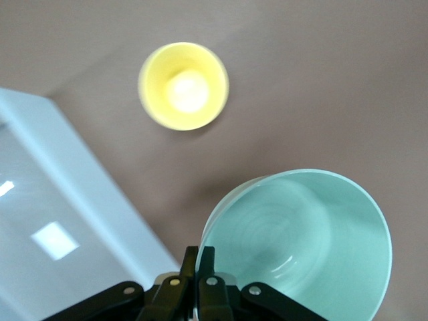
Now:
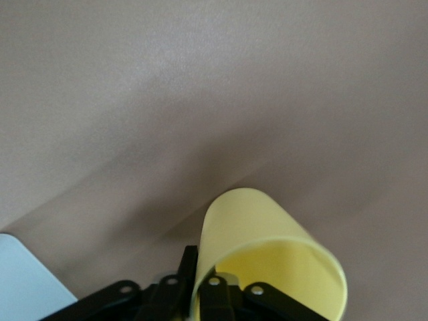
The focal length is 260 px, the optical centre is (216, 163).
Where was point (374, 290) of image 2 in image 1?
[287, 157]
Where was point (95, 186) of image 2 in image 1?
[100, 69]
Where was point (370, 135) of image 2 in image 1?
[273, 42]
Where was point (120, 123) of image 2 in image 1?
[116, 29]
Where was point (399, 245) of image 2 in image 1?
[301, 123]
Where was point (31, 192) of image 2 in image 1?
[62, 71]
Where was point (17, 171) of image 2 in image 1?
[55, 57]
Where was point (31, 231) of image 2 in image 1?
[61, 97]
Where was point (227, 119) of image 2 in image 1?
[180, 28]
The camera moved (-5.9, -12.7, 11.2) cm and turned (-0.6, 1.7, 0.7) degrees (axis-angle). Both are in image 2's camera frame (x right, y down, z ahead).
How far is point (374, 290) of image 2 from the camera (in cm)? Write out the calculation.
In image 1: (287, 157)
Lens distortion: small
Without the rotation = (287, 157) rotated by (0.6, -1.7, -0.7) degrees = (279, 154)
Shift in y = 154 - 290 = -136 px
Pixels from centre = 154 - 163 = -9 px
Depth = (focal length · move down - pixels from centre · move ahead) / shift = (260 · (-12.7) - (-9) · 11.2) / (-136) = (-3302 - (-100.8)) / (-136) = -3201.2 / (-136) = 23.5 cm
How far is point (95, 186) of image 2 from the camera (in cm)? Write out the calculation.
In image 1: (100, 69)
Lens distortion: small
Without the rotation = (100, 69) rotated by (0.6, -1.7, -0.7) degrees = (89, 66)
Shift in y = 66 - 186 = -120 px
Pixels from centre = 66 - 163 = -97 px
Depth = (focal length · move down - pixels from centre · move ahead) / shift = (260 · (-12.7) - (-97) · 11.2) / (-120) = (-3302 - (-1086.4)) / (-120) = -2215.6 / (-120) = 18.5 cm
